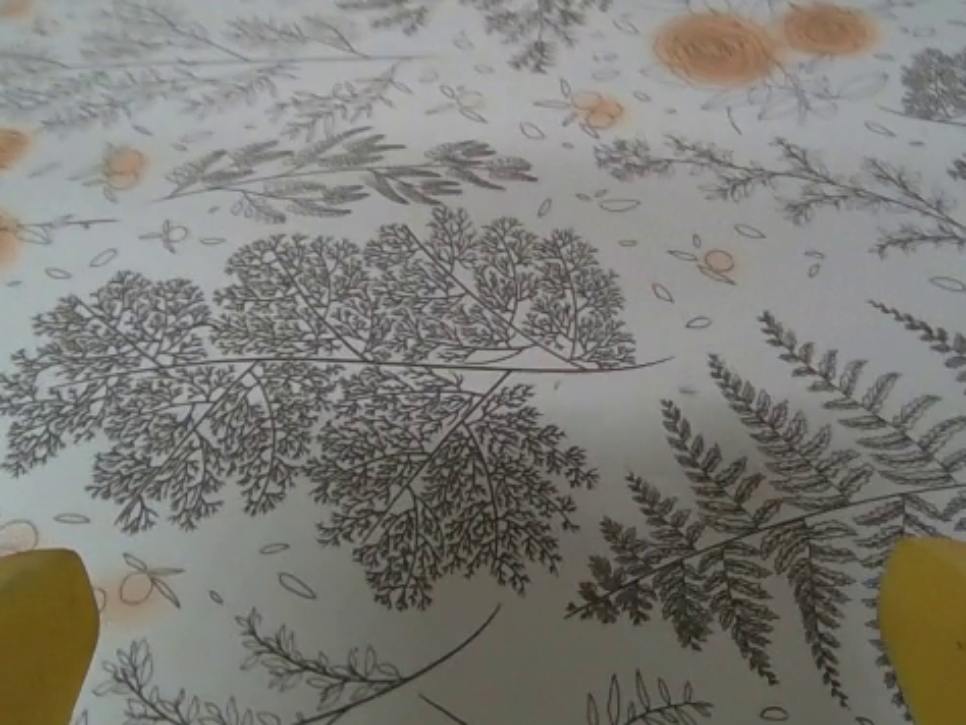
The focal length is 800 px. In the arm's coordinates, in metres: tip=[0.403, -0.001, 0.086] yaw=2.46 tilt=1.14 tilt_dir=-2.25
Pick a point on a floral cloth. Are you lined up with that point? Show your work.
Floral cloth: pixel (484, 259)
Where the gripper would land if lowered vertically: (498, 717)
Gap right in the image ≈ 0.000 m
Gap up in the image ≈ 0.109 m
Image right, in the arm's axes = (cos(yaw), sin(yaw)) = (cos(2.46), sin(2.46)) = (-0.777, 0.630)
Image up, in the arm's axes = (-sin(yaw), cos(yaw)) = (-0.630, -0.777)
Move = gap right · image right + gap up · image up = 0.000 · (-0.777, 0.630) + 0.109 · (-0.630, -0.777) = (-0.069, -0.085) m
Target = tip + move = (0.403, -0.001) + (-0.069, -0.085) = (0.334, -0.086) m
Length of the move = √((-0.069)² + (-0.085)²) = 0.109 m
Lined up (within 0.02 m)? 0.109 ≥ 0.02, so no
